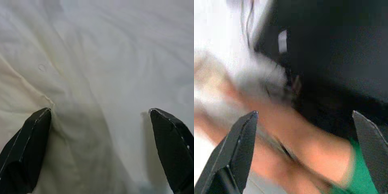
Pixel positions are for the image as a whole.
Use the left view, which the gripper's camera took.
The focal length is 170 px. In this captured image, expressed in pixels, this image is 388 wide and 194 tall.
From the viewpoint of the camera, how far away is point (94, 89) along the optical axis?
0.375 ft

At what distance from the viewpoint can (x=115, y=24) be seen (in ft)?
0.575

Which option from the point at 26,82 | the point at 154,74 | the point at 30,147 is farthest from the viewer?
the point at 154,74

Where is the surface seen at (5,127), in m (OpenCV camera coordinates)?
(-0.061, 0.020, 0.109)

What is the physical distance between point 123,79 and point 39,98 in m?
0.070

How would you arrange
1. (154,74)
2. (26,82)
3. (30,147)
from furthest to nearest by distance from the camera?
1. (154,74)
2. (26,82)
3. (30,147)

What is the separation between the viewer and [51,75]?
4.18 inches

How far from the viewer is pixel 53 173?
9.3cm

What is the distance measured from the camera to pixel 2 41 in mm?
116

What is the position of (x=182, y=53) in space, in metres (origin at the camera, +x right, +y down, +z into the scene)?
(0.086, -0.044, 0.168)

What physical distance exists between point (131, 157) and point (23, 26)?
11.9 centimetres

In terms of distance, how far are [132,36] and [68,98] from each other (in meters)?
0.103

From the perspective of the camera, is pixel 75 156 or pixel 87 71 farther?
pixel 87 71

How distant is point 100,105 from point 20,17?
90 mm

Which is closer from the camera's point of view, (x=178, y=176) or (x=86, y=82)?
(x=178, y=176)

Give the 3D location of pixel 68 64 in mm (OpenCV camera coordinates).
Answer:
(-19, -22, 112)

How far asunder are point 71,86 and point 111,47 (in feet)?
0.218

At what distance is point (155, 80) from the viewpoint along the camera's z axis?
144 mm

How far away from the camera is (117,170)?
3.86 inches

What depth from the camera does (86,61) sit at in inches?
5.37

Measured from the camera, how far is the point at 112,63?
144 mm

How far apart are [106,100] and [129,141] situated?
1.21 inches

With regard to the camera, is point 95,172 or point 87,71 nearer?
point 95,172
